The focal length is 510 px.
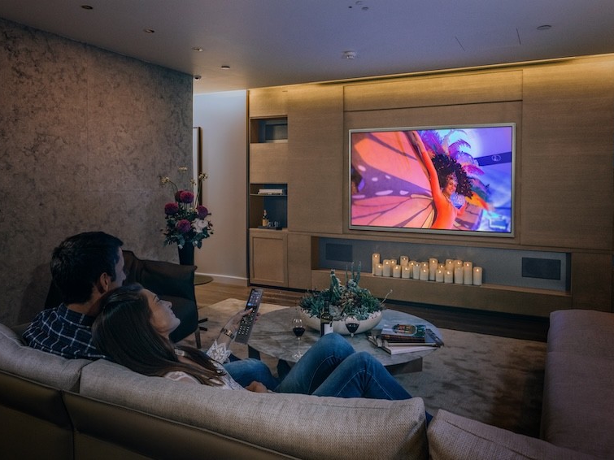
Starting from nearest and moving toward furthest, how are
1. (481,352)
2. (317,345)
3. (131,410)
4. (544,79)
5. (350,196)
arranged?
(131,410) → (317,345) → (481,352) → (544,79) → (350,196)

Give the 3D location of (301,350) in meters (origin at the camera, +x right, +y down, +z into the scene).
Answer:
(-0.03, 0.69, 2.88)

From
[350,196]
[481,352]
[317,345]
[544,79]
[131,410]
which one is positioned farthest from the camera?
[350,196]

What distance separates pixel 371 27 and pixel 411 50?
0.79m

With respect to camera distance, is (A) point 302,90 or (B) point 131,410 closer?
(B) point 131,410

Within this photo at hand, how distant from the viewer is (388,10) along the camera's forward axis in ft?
11.0

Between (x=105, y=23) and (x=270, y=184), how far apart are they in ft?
10.6

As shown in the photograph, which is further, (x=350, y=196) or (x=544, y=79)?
(x=350, y=196)

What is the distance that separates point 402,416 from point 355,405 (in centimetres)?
13

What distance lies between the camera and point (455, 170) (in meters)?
5.36

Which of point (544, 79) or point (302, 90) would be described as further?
point (302, 90)

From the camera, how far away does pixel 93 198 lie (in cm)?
441

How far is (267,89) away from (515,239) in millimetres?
3419

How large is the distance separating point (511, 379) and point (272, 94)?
437 centimetres

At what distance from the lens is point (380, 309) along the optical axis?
332cm

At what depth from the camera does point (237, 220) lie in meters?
6.77

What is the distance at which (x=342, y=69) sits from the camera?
5.13 metres

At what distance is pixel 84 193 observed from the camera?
4319 millimetres

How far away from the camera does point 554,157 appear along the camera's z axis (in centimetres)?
483

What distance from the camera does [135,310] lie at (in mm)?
1528

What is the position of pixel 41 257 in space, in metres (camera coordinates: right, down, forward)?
(-2.08, 0.21, 4.00)

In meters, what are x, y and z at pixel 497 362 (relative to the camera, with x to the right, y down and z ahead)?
(1.40, 0.98, 3.74)

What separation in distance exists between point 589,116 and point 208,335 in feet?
13.1
